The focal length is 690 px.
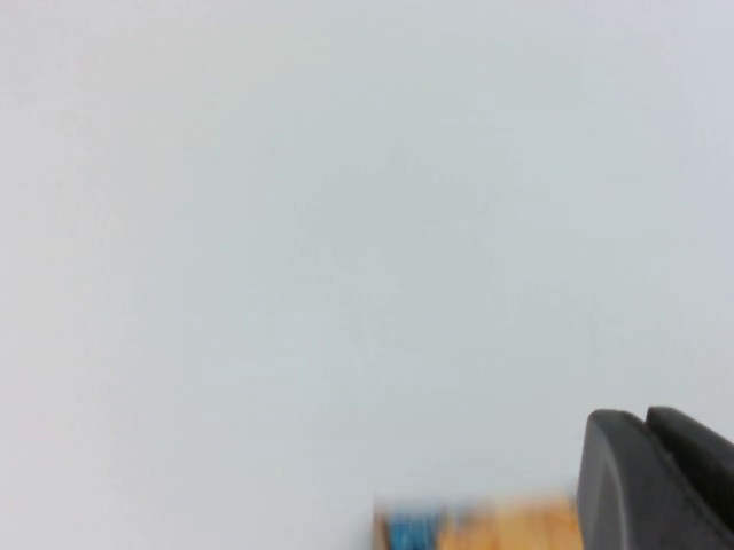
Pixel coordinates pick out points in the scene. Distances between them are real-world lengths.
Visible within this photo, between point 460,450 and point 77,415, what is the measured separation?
0.294m

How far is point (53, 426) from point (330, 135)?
0.307m

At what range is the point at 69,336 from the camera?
530mm

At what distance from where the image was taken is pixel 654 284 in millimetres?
537

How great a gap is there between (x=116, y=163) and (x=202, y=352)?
0.520ft

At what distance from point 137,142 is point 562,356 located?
0.365 meters

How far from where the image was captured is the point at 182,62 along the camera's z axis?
53.1 centimetres

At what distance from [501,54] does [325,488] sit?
0.360 m

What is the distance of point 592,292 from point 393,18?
26.0 centimetres

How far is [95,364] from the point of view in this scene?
531 mm

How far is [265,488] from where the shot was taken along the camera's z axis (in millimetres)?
532

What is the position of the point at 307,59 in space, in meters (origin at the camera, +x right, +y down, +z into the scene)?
(-0.042, -0.173, 0.532)

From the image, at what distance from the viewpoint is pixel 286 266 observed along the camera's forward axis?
20.91 inches

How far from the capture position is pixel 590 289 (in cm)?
53.6

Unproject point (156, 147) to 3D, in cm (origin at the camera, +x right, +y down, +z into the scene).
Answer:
(-15.7, -10.5, 53.1)

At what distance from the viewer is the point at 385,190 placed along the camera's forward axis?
0.533 metres

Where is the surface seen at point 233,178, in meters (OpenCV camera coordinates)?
(-0.099, -0.082, 0.531)

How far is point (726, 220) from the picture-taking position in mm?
539
